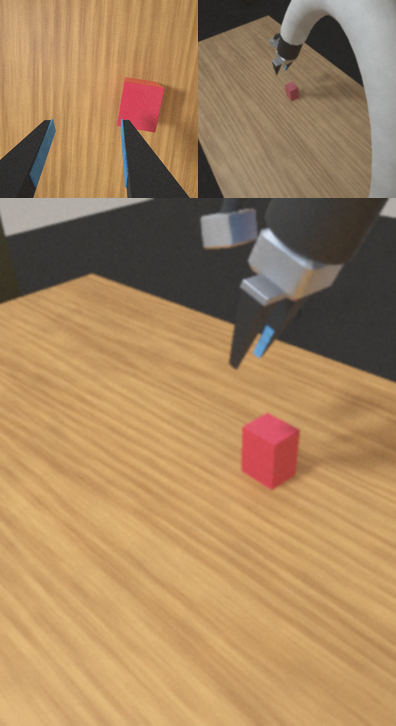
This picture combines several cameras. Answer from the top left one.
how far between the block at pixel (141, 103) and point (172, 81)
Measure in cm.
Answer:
Approx. 7.2 cm
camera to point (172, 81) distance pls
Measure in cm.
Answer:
Approx. 21.2 cm
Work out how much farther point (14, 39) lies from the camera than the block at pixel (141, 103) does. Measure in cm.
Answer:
Approx. 6.6 cm
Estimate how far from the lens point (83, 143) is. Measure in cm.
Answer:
Approx. 24.5 cm
